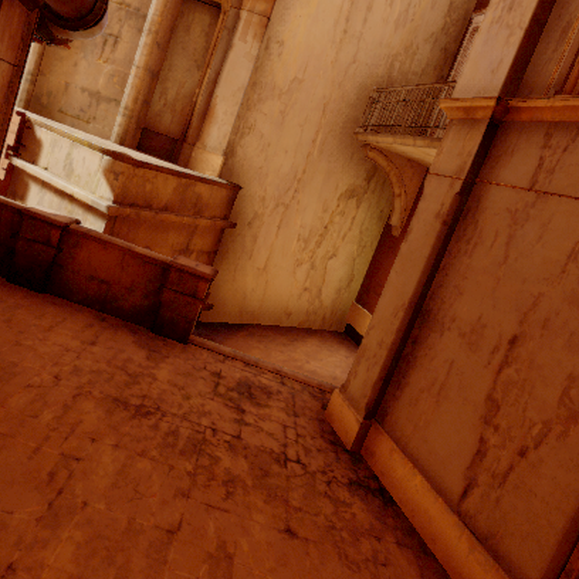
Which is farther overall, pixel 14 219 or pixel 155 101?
pixel 155 101

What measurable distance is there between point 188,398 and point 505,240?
4106mm

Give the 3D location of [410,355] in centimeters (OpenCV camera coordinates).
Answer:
(147, 77, 582)

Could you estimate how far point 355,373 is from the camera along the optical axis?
6424 mm

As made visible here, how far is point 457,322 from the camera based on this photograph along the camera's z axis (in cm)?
528

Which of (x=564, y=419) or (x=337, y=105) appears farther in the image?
(x=337, y=105)

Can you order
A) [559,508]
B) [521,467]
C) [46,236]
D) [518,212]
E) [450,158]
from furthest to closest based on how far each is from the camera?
[46,236] > [450,158] > [518,212] > [521,467] > [559,508]

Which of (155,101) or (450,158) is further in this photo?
(155,101)

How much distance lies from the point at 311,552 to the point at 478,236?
3.62m

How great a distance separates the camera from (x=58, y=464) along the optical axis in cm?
401

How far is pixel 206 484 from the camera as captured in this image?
453 cm

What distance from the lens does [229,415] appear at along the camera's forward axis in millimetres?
5810

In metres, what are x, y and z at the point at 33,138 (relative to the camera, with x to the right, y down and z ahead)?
(-5.18, -3.06, 8.54)

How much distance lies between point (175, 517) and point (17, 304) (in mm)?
4064

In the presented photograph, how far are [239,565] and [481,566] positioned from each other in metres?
2.21

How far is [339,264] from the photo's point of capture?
12236 mm

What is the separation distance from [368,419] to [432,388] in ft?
3.54

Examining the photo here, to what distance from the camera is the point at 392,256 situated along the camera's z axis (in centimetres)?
1168

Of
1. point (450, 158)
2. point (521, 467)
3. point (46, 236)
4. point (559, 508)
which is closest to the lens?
point (559, 508)

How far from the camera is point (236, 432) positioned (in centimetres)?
553

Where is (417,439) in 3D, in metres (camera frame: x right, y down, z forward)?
(1.42, 1.65, 5.47)

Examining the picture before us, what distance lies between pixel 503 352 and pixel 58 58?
34.8ft

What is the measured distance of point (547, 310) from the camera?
4400 millimetres
